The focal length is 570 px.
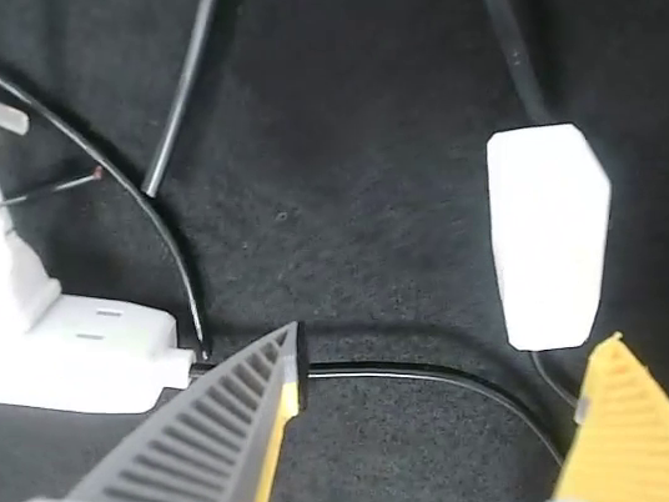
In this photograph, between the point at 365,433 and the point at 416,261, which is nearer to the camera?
the point at 416,261

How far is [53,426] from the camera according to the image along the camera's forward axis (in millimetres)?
192

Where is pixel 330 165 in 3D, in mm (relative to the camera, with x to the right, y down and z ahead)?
(-1, -23, 153)

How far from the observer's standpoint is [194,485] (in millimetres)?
82

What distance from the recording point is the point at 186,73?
0.477 feet

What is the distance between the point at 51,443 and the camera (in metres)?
0.195

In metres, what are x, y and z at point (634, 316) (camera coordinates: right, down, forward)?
(0.085, 0.019, 0.163)

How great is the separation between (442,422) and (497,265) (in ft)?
0.191

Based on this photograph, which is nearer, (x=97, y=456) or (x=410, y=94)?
(x=410, y=94)

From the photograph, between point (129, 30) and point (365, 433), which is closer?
point (129, 30)

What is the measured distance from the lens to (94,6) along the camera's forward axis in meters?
0.142

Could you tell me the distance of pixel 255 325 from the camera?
17.2 cm

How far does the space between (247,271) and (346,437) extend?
0.065 metres

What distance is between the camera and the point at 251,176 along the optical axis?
15.5 centimetres

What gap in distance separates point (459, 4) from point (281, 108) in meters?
0.050

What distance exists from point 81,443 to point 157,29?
138mm

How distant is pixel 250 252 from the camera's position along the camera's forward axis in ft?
0.537
